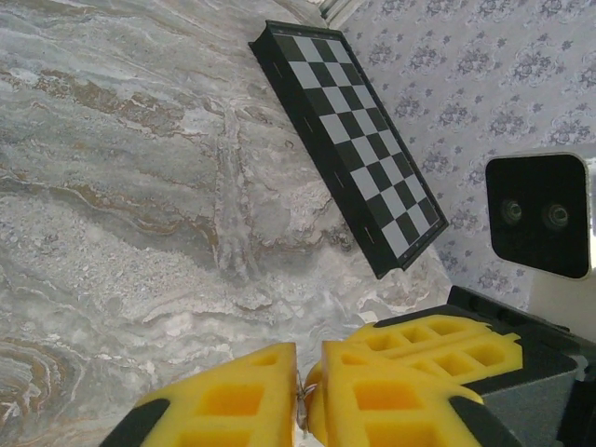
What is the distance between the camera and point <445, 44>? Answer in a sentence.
Point <445, 44> lies at roughly 24.1 inches from the camera.
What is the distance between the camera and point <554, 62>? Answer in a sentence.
Point <554, 62> lies at roughly 20.6 inches from the camera.
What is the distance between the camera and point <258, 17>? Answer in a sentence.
Point <258, 17> lies at roughly 20.5 inches from the camera.
